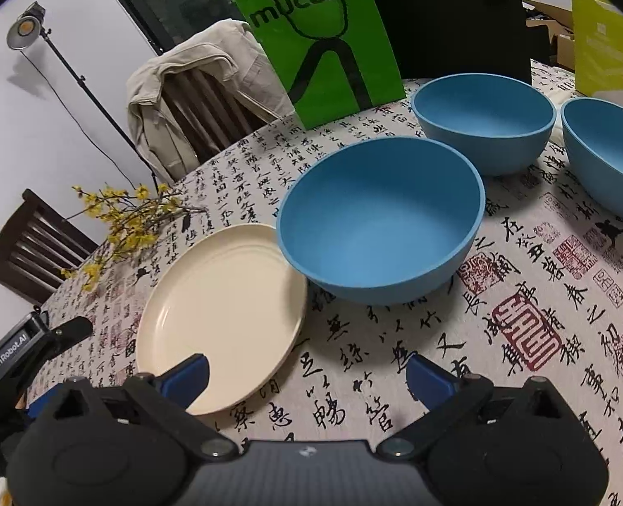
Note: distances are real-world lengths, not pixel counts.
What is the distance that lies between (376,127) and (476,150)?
206mm

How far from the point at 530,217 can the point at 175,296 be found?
0.38m

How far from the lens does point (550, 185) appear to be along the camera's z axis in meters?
0.24

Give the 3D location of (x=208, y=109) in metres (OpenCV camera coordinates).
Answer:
(-0.383, -0.548, 1.025)

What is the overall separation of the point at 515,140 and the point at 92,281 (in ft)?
1.95

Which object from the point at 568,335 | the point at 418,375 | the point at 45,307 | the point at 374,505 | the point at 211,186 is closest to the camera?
the point at 374,505

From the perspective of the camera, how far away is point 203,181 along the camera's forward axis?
50.5 cm

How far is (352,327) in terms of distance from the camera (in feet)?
0.77

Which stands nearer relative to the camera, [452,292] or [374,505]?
[374,505]

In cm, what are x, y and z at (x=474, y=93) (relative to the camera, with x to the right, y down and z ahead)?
(19.1, -19.4, 29.0)

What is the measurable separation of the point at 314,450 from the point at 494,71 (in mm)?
560

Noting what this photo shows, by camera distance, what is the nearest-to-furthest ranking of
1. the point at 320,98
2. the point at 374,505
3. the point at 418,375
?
the point at 374,505
the point at 418,375
the point at 320,98

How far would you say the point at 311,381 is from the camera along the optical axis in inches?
8.56

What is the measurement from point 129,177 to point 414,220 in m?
1.69

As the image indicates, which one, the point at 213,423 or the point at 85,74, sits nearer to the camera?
the point at 213,423

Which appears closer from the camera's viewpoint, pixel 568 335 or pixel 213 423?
pixel 568 335

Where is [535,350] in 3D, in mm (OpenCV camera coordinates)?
(157, 63, 164)

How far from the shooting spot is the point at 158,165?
1.02 metres

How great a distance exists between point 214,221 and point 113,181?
145.2 cm

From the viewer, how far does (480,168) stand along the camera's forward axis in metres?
0.24

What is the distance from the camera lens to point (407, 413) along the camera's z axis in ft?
0.58

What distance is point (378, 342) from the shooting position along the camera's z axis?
218 millimetres

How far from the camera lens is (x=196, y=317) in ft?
1.00
